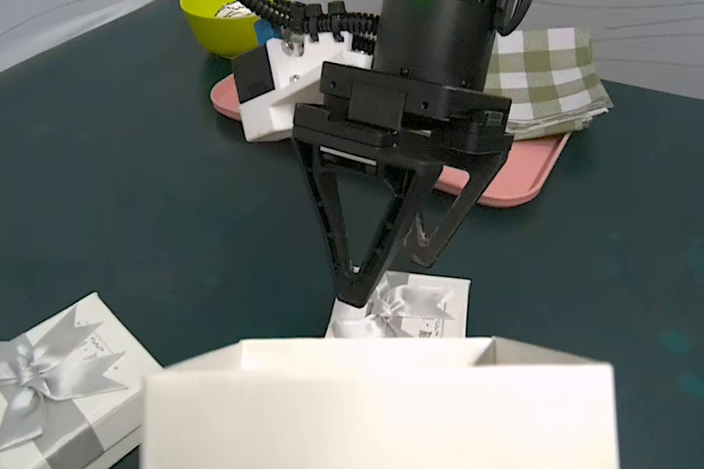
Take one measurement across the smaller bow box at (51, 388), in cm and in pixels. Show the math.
Real size ~ 7.4 cm
Opposite edges: (14, 339), (111, 466)
Size in the image = sqrt((111 - 14)**2 + (466 - 339)**2) = 160 px
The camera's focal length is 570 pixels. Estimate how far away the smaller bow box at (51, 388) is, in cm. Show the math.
Distance from the camera = focal length * real size / size in the image = 570 * 7.4 / 160 = 26.4 cm
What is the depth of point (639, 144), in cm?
47.1
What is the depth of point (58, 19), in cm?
63.9
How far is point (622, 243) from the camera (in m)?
0.383
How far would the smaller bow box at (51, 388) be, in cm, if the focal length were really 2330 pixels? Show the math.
Distance from the camera = focal length * real size / size in the image = 2330 * 7.4 / 160 = 107.8 cm
